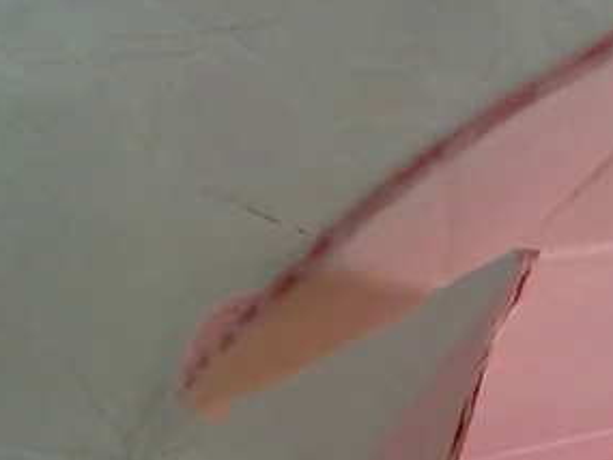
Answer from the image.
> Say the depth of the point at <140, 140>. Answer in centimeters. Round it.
about 23 centimeters
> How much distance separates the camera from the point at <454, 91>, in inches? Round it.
about 10 inches
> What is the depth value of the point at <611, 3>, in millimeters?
about 276 millimeters
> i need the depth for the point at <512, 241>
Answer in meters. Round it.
about 0.07 meters
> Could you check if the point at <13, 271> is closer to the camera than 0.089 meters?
no
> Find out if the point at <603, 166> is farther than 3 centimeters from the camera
yes
